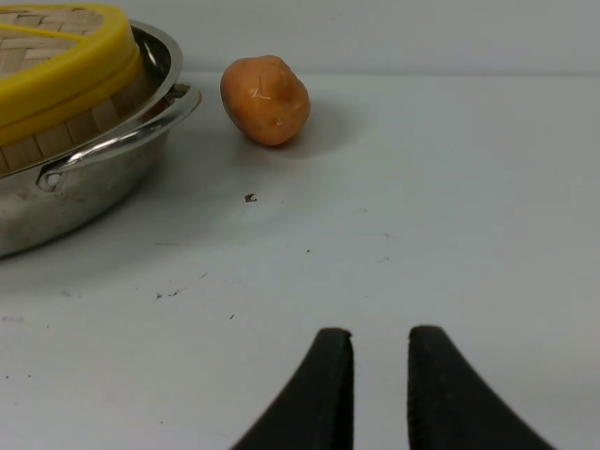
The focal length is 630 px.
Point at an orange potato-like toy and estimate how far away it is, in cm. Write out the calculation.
Location: (267, 106)
Edges: (234, 62), (295, 135)
Span in the image = sqrt((295 - 234)^2 + (135 - 62)^2) = 95 px
Real span: about 7.0 cm
Distance = focal length * real span / span in the image = 630 * 7.0 / 95 = 46.4 cm
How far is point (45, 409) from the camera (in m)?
0.300
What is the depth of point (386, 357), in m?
0.312
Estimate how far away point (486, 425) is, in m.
0.081
